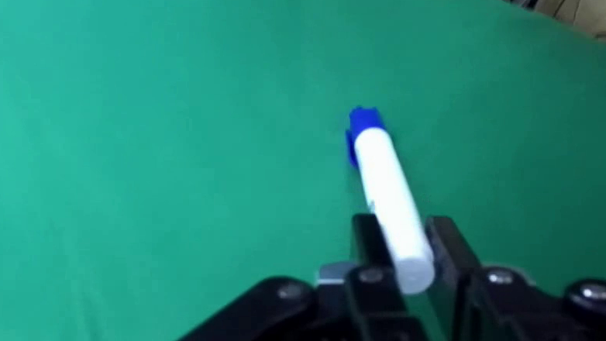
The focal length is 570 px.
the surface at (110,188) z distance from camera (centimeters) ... 26
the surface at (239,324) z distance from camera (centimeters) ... 11
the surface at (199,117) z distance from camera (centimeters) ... 27
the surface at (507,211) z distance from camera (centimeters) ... 25
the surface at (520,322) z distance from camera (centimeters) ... 10
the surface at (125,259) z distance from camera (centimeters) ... 24
